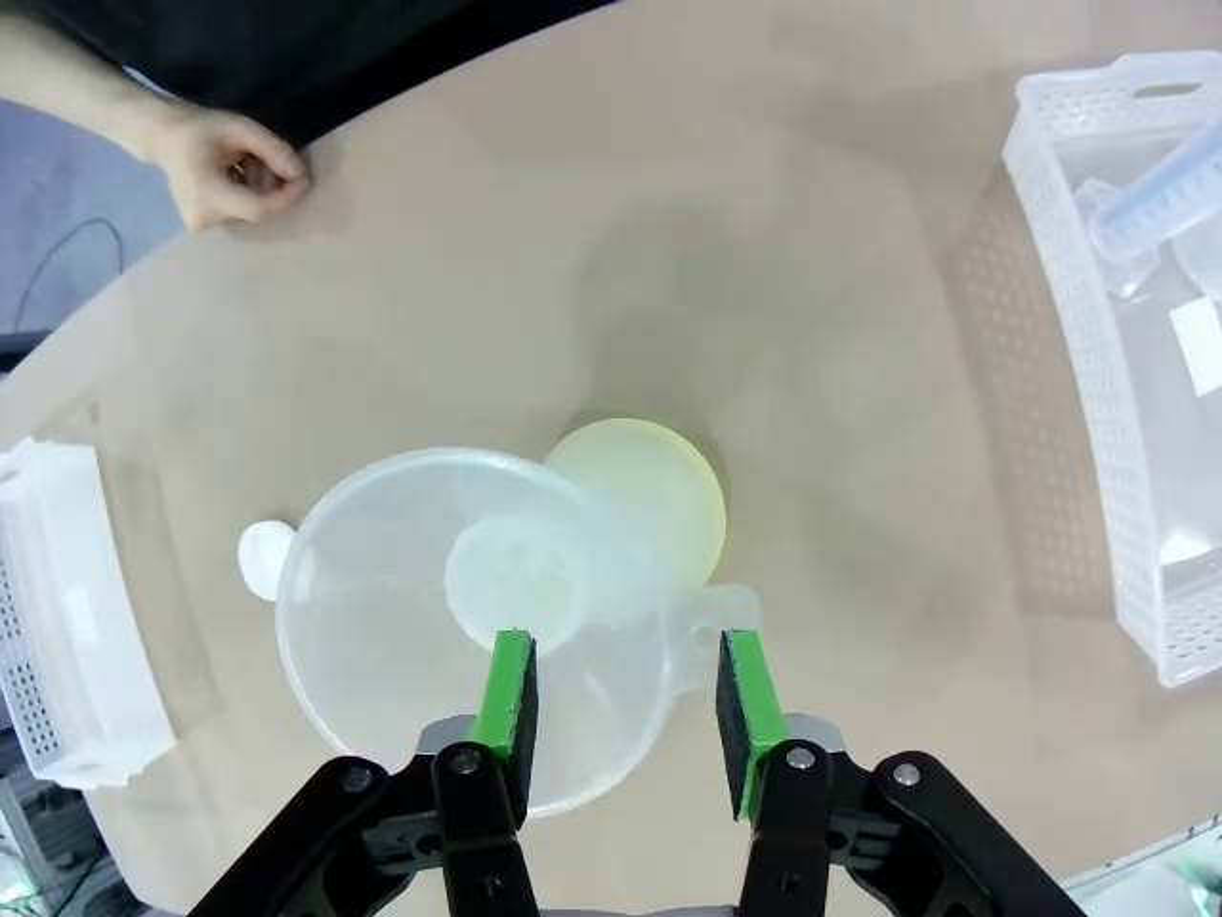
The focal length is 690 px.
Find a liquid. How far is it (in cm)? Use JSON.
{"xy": [671, 490], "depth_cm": 32.6}
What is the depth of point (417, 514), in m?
0.162
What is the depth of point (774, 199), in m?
0.334
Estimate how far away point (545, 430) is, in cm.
37.6
